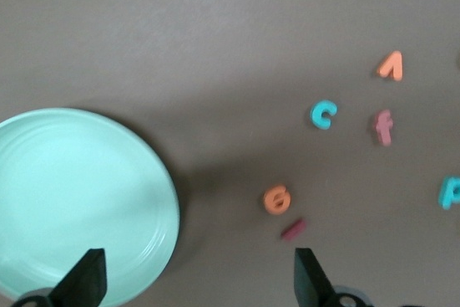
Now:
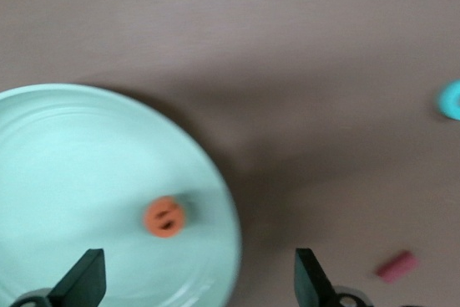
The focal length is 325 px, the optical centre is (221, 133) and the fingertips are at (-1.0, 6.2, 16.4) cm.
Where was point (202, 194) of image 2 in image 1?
[159, 191]
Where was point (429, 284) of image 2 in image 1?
[318, 242]
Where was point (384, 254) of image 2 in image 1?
[285, 221]
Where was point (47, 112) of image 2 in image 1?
[44, 129]
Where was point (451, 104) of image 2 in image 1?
[318, 118]
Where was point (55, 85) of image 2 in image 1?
[50, 110]
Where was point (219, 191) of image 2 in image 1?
[169, 187]
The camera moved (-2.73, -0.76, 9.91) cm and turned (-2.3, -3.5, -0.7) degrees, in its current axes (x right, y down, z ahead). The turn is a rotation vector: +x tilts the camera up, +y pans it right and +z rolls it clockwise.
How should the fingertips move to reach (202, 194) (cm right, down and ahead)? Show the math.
Same point in image 1: (159, 191)
Lens distortion: small
Without the rotation = (159, 191) rotated by (2.3, 3.5, 0.7) degrees = (179, 177)
Disparity in x = 179 - 202 = -23 px
Pixels from centre = 179 - 221 = -42 px
Depth = (focal length * move right - pixels from centre * move ahead) / disparity = (325 * (-2.73) - (-42) * 9.91) / (-23) = (-887.25 - (-416.22)) / (-23) = -471.03 / (-23) = 20.5 cm
Right of the camera = (x - centre x) * depth / focal length = (202 - 221) * 20.5 / 325 = -1.2 cm
Down from the camera = (y - centre y) * depth / focal length = (194 - 133) * 20.5 / 325 = 3.8 cm
Offset = (right, down, depth) - fingertips = (-1.2, 3.8, 20.5) - (-1.0, 6.2, 16.4) = (-0.2, -2.4, 4.1) cm
Between the fingers? no
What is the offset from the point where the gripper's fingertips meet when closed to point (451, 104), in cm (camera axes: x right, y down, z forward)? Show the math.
Same point in image 1: (318, 118)
Lens distortion: small
Without the rotation = (318, 118) rotated by (2.3, 3.5, 0.7) degrees = (341, 106)
Disparity in x = 341 - 451 = -110 px
Pixels from centre = 341 - 221 = 120 px
Depth = (focal length * move right - pixels from centre * move ahead) / disparity = (325 * (-2.73) - 120 * 9.91) / (-110) = (-887.25 - 1189.2) / (-110) = -2076.45 / (-110) = 18.9 cm
Right of the camera ≈ 13.6 cm
Down from the camera ≈ -1.7 cm
Offset = (right, down, depth) - fingertips = (13.6, -1.7, 18.9) - (-1.0, 6.2, 16.4) = (14.6, -7.9, 2.5) cm
Between the fingers? no
